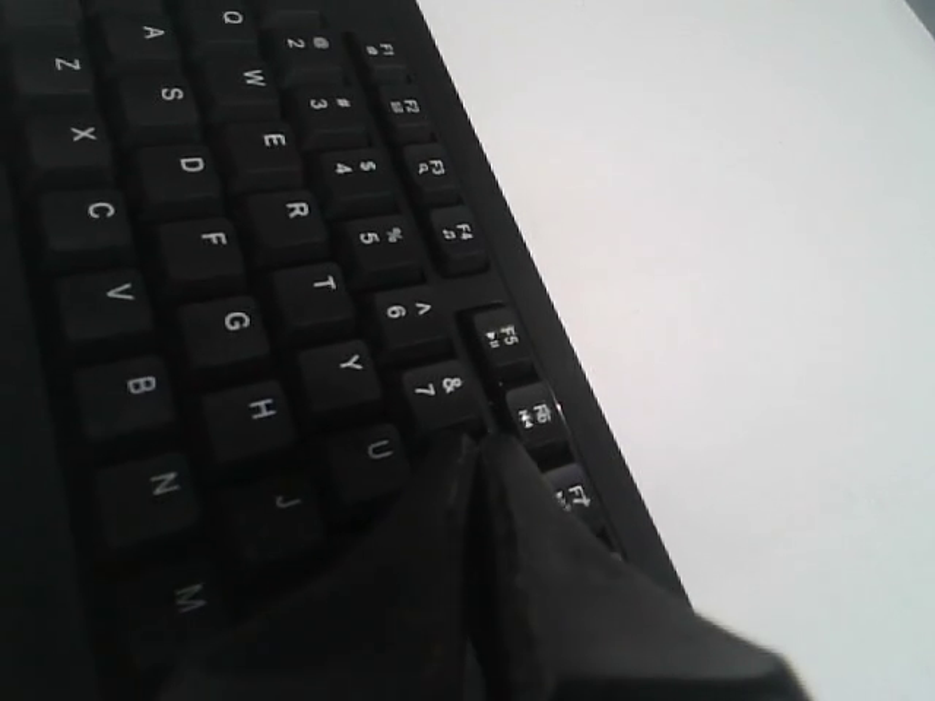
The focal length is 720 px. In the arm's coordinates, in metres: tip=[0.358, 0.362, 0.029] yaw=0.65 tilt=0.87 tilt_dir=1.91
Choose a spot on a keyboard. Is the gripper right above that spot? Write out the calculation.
Keyboard: pixel (219, 263)
Going straight down, the gripper lands at: (440, 538)
Offset right in the picture ≈ -0.047 m
Offset up in the picture ≈ 0.050 m
Picture right, in the arm's axes = (cos(yaw), sin(yaw)) = (cos(0.65), sin(0.65)) = (0.796, 0.605)
Picture up, in the arm's axes = (-sin(yaw), cos(yaw)) = (-0.605, 0.796)
Move = offset right * picture right + offset up * picture up = -0.047 * (0.796, 0.605) + 0.050 * (-0.605, 0.796) = (-0.068, 0.011) m
Goal = tip + move = (0.358, 0.362) + (-0.068, 0.011) = (0.290, 0.373) m
Distance to move = sqrt((-0.068)^2 + 0.011^2) = 0.069 m
Lined up (within 0.02 m)? 0.069 >= 0.02, so no
